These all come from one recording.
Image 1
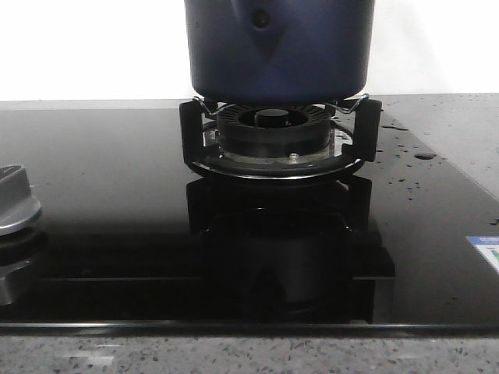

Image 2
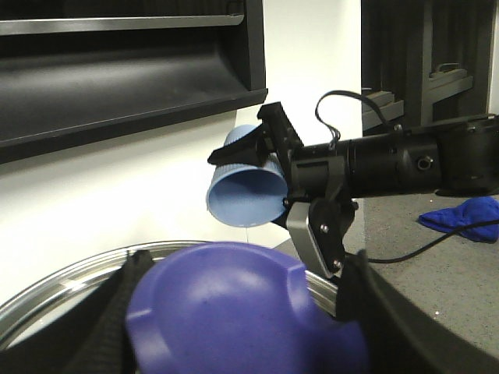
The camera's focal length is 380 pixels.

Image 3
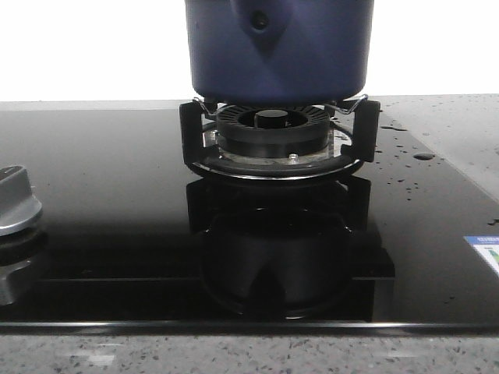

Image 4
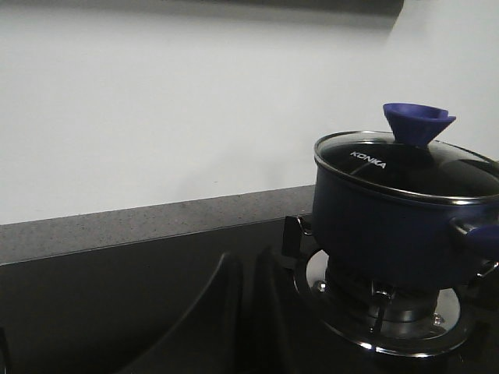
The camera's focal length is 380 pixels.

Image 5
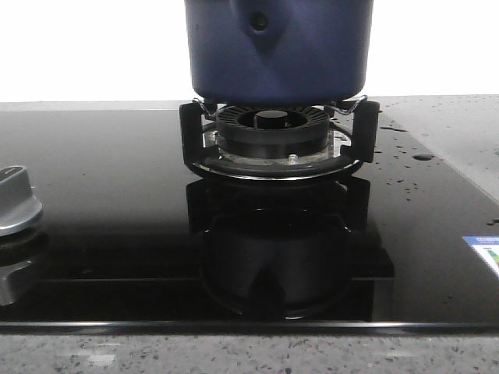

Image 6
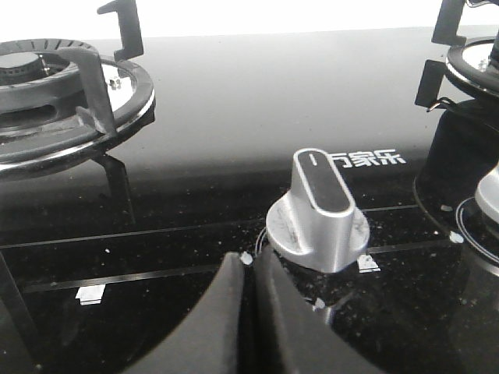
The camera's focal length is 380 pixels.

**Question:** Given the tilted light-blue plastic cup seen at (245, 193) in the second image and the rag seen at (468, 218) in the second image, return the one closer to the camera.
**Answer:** the tilted light-blue plastic cup

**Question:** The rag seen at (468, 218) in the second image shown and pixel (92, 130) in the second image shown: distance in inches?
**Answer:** about 27.1 inches

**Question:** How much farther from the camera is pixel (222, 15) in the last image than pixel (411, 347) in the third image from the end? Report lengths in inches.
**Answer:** 8.6 inches

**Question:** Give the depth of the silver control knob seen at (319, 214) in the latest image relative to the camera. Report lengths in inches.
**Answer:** about 5.2 inches

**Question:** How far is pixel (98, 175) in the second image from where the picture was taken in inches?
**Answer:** about 19.8 inches

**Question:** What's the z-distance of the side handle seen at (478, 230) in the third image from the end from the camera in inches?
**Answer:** about 10.5 inches

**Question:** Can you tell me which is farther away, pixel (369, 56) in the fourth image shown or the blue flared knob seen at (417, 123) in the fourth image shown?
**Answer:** pixel (369, 56) in the fourth image shown

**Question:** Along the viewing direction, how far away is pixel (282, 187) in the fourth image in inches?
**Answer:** about 25.2 inches

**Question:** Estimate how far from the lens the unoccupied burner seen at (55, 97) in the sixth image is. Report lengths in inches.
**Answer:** about 10.1 inches

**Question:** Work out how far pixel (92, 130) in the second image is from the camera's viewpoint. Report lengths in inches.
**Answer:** about 16.4 inches

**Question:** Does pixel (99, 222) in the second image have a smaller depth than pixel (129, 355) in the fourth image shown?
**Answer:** no

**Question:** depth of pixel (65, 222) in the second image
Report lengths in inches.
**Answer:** about 19.1 inches

